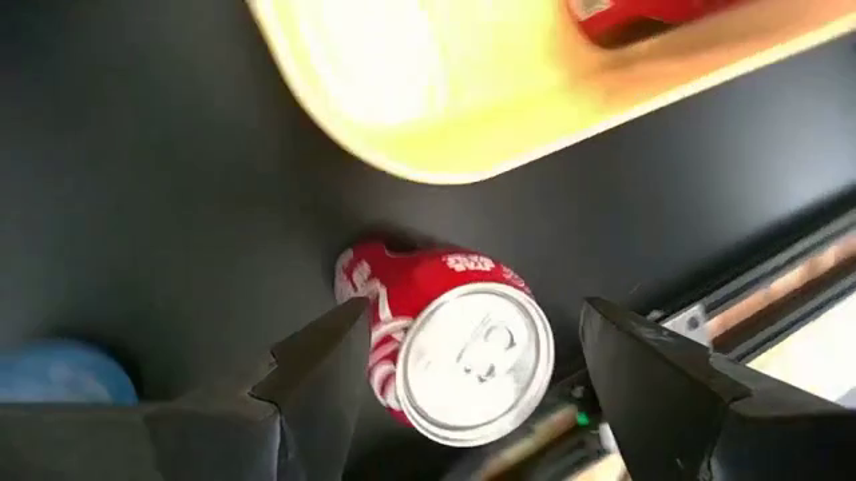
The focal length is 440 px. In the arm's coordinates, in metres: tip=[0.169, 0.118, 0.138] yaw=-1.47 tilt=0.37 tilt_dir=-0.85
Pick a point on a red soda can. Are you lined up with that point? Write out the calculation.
Red soda can: pixel (468, 350)
Spot straight below the gripper: (421, 277)
Offset right in the image ≈ 0.014 m
Offset up in the image ≈ -0.025 m
Image right, in the arm's axes = (cos(yaw), sin(yaw)) = (cos(-1.47), sin(-1.47)) = (0.101, -0.995)
Image up, in the arm's axes = (-sin(yaw), cos(yaw)) = (0.995, 0.101)
Move = offset right × image right + offset up × image up = 0.014 × (0.101, -0.995) + (-0.025) × (0.995, 0.101) = (-0.023, -0.016) m
Target = tip + move = (0.169, 0.118) + (-0.023, -0.016) = (0.146, 0.102) m
Length of the move = √((-0.023)² + (-0.016)²) = 0.028 m
Lined up (within 0.02 m)? 0.028 ≥ 0.02, so no
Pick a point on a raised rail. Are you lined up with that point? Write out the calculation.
Raised rail: pixel (789, 287)
Spot straight below the gripper: (421, 277)
Offset right in the image ≈ 0.345 m
Offset up in the image ≈ -0.053 m
Image right, in the arm's axes = (cos(yaw), sin(yaw)) = (cos(-1.47), sin(-1.47)) = (0.101, -0.995)
Image up, in the arm's axes = (-sin(yaw), cos(yaw)) = (0.995, 0.101)
Move = offset right × image right + offset up × image up = 0.345 × (0.101, -0.995) + (-0.053) × (0.995, 0.101) = (-0.018, -0.349) m
Target = tip + move = (0.169, 0.118) + (-0.018, -0.349) = (0.151, -0.231) m
Length of the move = √((-0.018)² + (-0.349)²) = 0.349 m
Lined up (within 0.02 m)? 0.349 ≥ 0.02, so no
